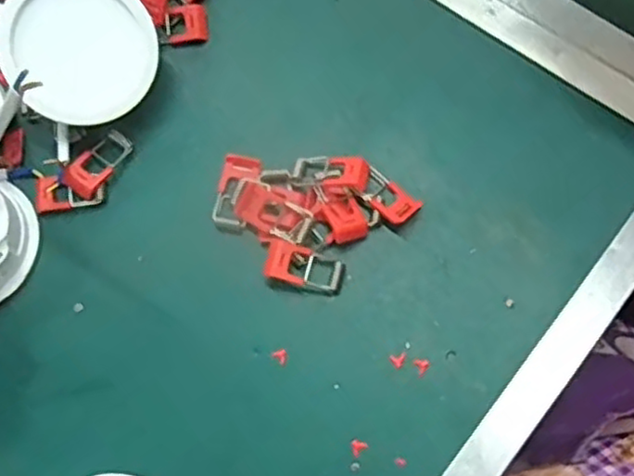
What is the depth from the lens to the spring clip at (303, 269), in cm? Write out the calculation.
Opposite edges: (265, 259), (343, 279)
Actual size parallel to the image plane ≈ 3.8 cm
Size in the image = √((343 - 265)² + (279 - 259)²) = 81 px
Focal length ≈ 700 px
Distance = focal length · actual size / size in the image = 700 · 3.8 / 81 = 32.8 cm
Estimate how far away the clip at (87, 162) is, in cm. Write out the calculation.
Opposite edges: (120, 132), (73, 195)
Actual size parallel to the image plane ≈ 4.0 cm
Size in the image = √((120 - 73)² + (195 - 132)²) = 79 px
Distance = focal length · actual size / size in the image = 700 · 4.0 / 79 = 35.4 cm
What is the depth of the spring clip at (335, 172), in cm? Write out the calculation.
Opposite edges: (293, 167), (370, 176)
Actual size parallel to the image plane ≈ 3.7 cm
Size in the image = √((370 - 293)² + (176 - 167)²) = 78 px
Distance = focal length · actual size / size in the image = 700 · 3.7 / 78 = 33.2 cm
